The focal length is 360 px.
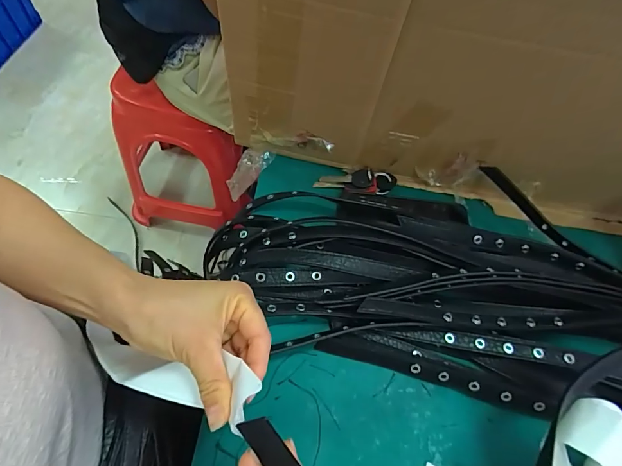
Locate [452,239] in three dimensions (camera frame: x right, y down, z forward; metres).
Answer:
(0.161, 0.008, 0.416)

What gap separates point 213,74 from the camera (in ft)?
2.305

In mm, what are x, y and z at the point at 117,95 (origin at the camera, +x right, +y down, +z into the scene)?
(-444, -315, 837)

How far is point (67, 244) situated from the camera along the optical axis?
0.287 m

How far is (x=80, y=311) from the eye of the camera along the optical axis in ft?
0.889

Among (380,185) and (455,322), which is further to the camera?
(380,185)

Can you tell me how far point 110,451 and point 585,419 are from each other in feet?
1.273

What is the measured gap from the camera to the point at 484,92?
361 mm

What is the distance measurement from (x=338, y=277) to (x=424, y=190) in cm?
19.6

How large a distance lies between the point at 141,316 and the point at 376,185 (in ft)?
1.101

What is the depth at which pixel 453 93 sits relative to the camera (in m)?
0.364

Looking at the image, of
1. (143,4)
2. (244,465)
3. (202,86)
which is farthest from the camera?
(202,86)

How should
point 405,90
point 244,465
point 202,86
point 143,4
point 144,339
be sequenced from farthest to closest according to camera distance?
point 202,86 → point 143,4 → point 405,90 → point 144,339 → point 244,465

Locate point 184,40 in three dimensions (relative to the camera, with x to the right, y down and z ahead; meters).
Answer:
(-0.230, -0.351, 0.665)

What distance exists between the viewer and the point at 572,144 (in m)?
0.408

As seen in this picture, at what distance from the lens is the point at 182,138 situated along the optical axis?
2.917ft

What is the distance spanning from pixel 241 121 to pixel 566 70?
1.133ft

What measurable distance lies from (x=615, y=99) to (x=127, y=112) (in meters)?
0.899

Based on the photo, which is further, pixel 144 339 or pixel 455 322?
pixel 455 322

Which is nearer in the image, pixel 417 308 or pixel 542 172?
pixel 417 308

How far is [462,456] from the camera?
335 millimetres

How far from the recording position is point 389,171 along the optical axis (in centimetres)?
48.9

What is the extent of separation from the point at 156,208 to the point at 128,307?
0.909 metres
